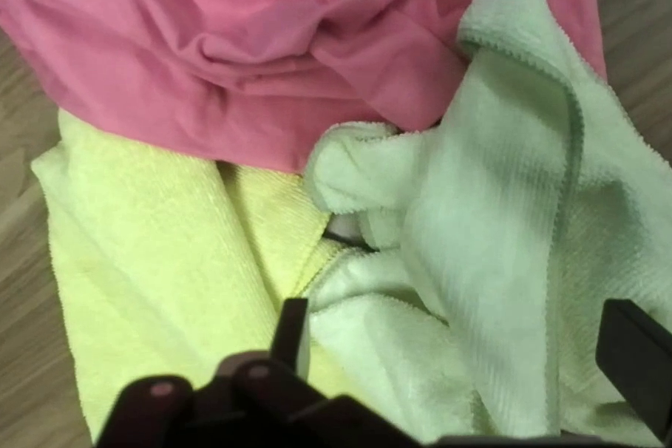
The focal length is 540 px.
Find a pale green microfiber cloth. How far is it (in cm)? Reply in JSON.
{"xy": [534, 218], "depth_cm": 20.3}
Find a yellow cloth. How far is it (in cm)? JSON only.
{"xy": [189, 244], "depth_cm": 23.4}
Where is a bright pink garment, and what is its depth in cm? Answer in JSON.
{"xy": [212, 64], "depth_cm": 20.9}
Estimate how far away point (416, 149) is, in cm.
22.5
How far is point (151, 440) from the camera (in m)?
0.093
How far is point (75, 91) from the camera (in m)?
0.218
